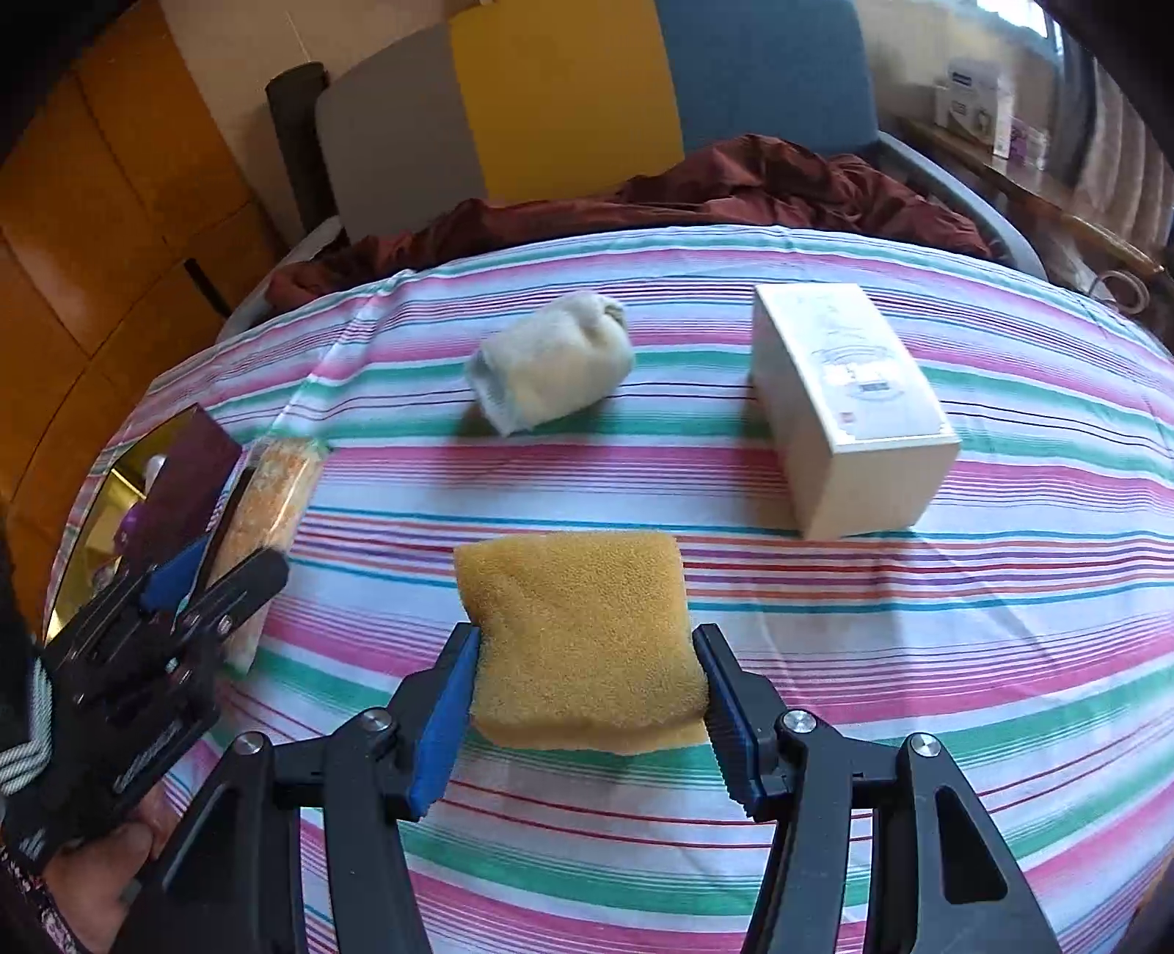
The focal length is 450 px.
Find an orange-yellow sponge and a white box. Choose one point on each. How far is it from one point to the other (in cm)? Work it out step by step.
Orange-yellow sponge: pixel (588, 660), depth ≈ 10.1 cm
White box: pixel (866, 442), depth ≈ 11.2 cm
Offset in the image plane ≈ 9.8 cm
Depth offset = 11.2 - 10.1 = 1.1 cm
Distance = √(offset in the image plane² + depth offset²) = √(9.8² + 1.1²) = 9.9 cm
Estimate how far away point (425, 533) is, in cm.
18.4
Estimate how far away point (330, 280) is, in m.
0.46
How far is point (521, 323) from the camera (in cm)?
18.1
